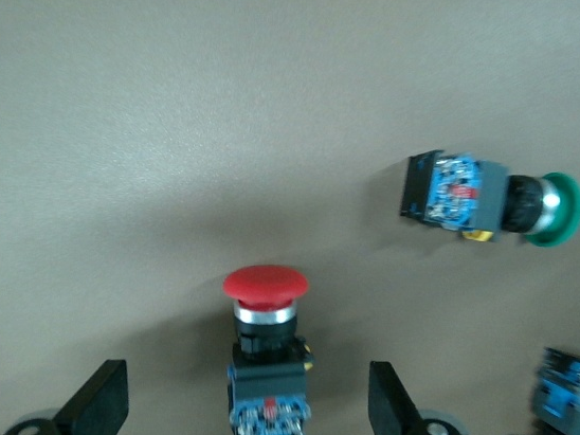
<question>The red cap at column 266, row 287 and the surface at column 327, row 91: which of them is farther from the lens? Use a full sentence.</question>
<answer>Ranking the red cap at column 266, row 287 and the surface at column 327, row 91 by depth, the farther comes out as the surface at column 327, row 91.</answer>
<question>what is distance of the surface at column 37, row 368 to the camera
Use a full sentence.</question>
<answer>The distance between the lens and the surface at column 37, row 368 is 18.8 cm.</answer>
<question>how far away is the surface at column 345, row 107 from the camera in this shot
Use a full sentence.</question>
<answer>The camera sees the surface at column 345, row 107 at a depth of 20.9 cm.</answer>
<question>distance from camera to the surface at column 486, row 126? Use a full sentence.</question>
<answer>In camera coordinates, the surface at column 486, row 126 has a depth of 22.5 cm.</answer>
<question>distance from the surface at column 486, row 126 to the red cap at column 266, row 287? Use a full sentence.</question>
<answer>The surface at column 486, row 126 and the red cap at column 266, row 287 are 14.9 cm apart.</answer>
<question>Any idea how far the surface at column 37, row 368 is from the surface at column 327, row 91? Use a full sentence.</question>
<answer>Going straight from the surface at column 37, row 368 to the surface at column 327, row 91 covers 19.4 cm.</answer>
